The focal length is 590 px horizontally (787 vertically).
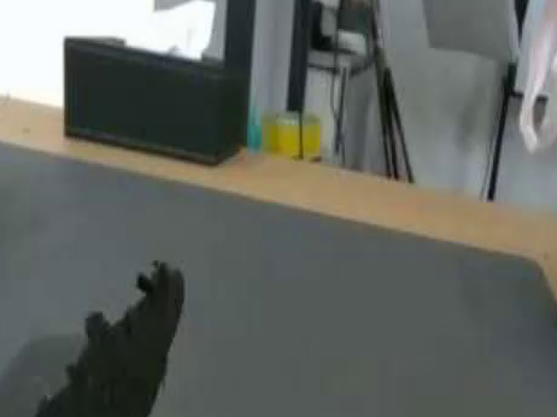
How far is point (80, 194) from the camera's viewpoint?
64.3 centimetres

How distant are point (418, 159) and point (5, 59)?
2.469 metres

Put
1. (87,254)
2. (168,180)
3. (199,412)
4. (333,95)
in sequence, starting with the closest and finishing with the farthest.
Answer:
(199,412), (87,254), (168,180), (333,95)

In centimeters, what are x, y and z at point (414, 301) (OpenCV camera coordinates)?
(11.6, 6.0, 48.9)

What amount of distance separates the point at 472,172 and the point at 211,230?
8.960 ft

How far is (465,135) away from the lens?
3.060m

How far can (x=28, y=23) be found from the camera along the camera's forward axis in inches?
38.12

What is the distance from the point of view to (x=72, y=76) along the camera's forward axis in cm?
83.7

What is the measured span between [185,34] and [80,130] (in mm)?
175

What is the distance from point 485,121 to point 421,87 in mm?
365

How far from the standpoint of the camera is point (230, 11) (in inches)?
41.75

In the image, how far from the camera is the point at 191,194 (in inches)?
27.07

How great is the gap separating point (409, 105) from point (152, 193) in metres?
2.621

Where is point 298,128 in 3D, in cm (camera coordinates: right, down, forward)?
(4.6, -12.5, 125.4)

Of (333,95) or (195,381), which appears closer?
(195,381)

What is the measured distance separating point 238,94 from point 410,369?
55.1 cm

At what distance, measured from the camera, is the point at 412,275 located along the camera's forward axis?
543 mm

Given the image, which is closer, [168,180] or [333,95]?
[168,180]

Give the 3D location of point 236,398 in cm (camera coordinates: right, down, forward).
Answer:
(-2.4, 8.5, 35.0)

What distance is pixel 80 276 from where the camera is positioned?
471 millimetres

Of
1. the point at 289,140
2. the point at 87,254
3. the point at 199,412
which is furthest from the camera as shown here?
the point at 289,140

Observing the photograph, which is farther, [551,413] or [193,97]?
[193,97]

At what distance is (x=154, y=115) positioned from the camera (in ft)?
2.746
